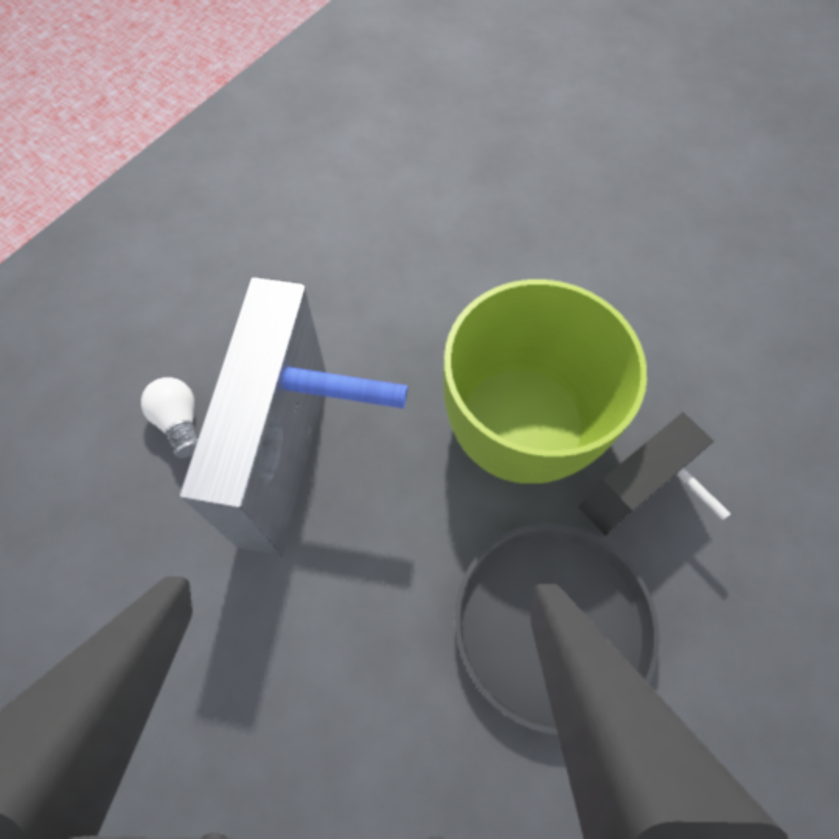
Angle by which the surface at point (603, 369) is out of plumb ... 8°
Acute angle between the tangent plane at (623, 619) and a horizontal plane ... 0°
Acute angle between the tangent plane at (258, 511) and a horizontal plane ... 90°
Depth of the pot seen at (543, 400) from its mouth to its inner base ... 7.6 cm
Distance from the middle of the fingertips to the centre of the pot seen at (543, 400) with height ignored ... 15.8 cm
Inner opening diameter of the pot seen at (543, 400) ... 9.8 cm
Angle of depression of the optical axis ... 66°
